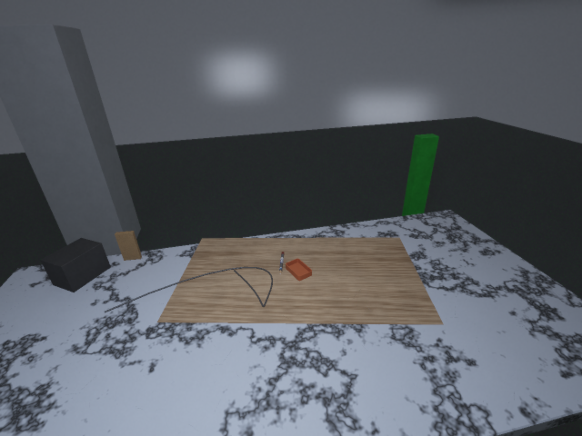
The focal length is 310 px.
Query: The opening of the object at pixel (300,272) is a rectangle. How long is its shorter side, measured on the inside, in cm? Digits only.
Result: 3.8
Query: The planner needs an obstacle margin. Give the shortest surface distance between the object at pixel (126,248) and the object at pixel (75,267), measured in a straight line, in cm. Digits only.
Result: 3.6
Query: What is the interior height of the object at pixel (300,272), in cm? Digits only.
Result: 1.2
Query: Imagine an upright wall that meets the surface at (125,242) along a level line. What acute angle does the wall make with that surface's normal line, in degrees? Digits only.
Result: 90
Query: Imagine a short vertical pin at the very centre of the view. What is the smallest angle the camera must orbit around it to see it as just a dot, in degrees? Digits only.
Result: 61
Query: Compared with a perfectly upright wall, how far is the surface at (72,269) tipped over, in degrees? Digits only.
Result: 0
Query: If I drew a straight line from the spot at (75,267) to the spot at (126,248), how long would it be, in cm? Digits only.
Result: 12.7
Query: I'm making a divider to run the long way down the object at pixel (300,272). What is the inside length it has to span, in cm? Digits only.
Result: 6.1
